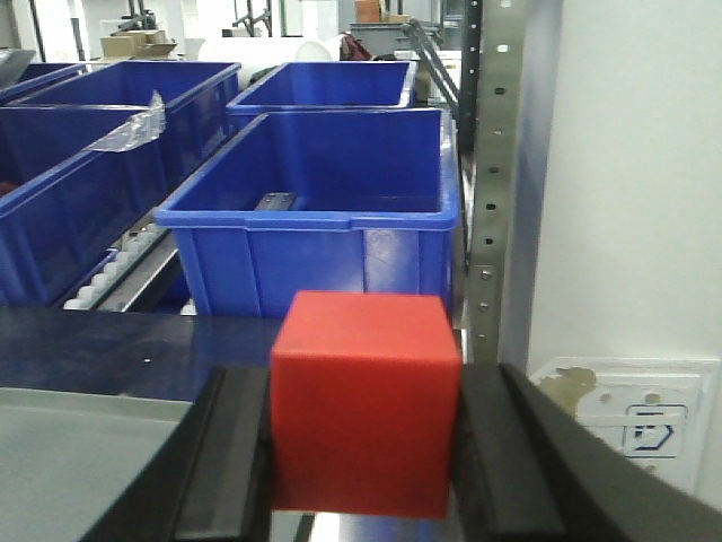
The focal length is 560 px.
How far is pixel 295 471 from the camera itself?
3.97 inches

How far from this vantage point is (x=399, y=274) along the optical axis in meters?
0.641

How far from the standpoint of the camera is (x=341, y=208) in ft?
3.355

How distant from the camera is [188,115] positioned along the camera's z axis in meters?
1.128

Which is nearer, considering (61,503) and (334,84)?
(61,503)

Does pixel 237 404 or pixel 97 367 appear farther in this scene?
pixel 97 367

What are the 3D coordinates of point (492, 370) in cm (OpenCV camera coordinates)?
(2.4, 2.2, 10.2)

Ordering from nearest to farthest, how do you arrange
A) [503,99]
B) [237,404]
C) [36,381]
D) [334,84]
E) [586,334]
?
[237,404] < [36,381] < [503,99] < [586,334] < [334,84]

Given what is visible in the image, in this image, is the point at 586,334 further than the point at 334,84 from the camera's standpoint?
No

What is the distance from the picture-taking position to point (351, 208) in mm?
1019

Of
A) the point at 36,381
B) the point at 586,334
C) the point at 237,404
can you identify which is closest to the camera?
the point at 237,404

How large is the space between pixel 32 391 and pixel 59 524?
15.4 centimetres

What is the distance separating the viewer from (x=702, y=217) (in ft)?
2.562

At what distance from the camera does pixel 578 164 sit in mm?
785

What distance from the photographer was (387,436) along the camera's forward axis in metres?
0.098

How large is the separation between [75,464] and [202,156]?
2.805 ft

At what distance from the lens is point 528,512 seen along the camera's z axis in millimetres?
73

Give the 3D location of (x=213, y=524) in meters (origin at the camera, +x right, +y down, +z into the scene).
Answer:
(-0.018, 0.034, 0.070)

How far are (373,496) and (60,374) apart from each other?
56.7 centimetres

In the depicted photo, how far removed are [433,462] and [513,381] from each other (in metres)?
0.021

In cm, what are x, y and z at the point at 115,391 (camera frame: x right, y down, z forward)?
(-23.7, 13.6, 54.8)

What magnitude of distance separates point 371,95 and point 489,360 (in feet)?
2.743

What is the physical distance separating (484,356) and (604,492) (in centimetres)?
73.6
